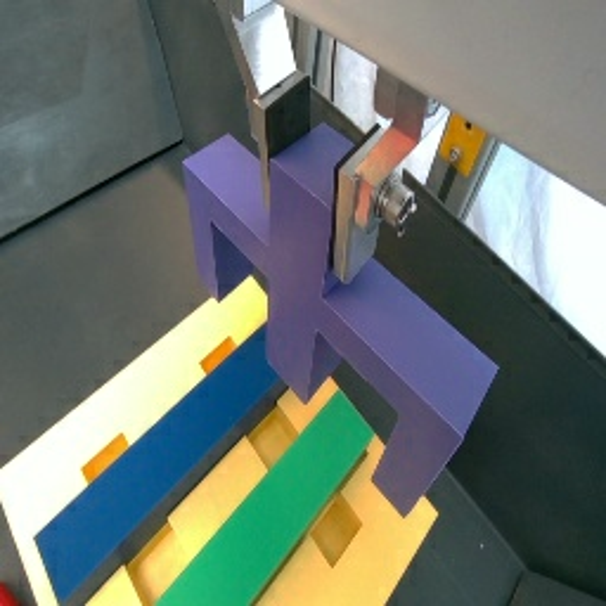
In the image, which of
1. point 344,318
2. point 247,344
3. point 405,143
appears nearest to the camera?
point 405,143

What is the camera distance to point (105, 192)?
0.462 m

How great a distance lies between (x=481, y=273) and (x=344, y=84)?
0.867 ft

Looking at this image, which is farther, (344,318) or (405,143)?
(344,318)

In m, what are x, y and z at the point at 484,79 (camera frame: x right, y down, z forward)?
(0.034, -0.030, 0.066)

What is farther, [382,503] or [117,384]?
[117,384]

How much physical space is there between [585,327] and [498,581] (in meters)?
0.173

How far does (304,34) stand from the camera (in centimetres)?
39.3

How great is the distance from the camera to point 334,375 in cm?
37.9

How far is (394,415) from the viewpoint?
0.365m

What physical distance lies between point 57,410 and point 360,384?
28.8 cm

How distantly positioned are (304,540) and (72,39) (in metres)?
0.493

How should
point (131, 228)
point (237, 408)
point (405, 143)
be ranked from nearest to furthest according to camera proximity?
1. point (405, 143)
2. point (237, 408)
3. point (131, 228)

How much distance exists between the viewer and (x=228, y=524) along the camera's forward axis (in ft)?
0.767

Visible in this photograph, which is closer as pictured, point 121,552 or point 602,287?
point 121,552

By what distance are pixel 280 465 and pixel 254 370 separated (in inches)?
2.27

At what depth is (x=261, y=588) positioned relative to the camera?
0.728ft

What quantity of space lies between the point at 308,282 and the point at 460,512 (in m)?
0.274

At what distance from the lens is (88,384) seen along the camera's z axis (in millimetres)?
350

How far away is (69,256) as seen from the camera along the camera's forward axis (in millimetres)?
414

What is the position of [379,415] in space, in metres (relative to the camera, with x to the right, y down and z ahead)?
(0.082, 0.083, 0.364)

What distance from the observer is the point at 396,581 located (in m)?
0.253

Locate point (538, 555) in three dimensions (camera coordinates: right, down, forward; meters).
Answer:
(0.202, 0.158, 0.305)
